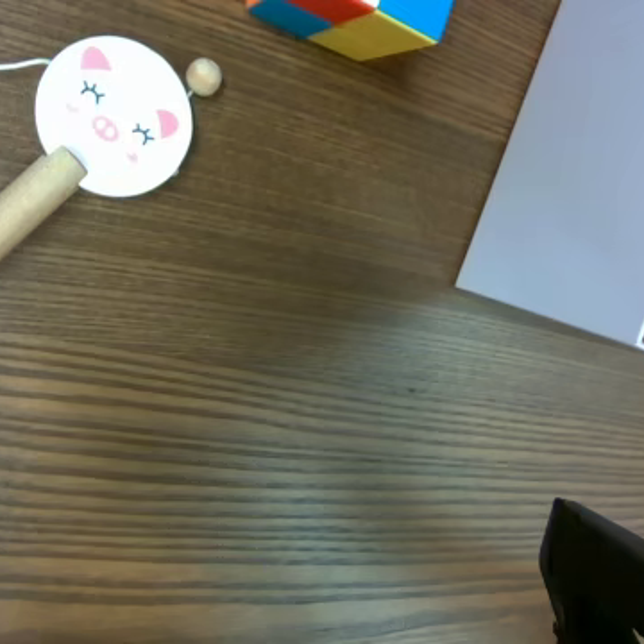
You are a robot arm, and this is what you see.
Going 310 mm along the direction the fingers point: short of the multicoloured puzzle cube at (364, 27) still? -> No.
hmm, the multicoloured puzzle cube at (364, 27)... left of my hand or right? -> right
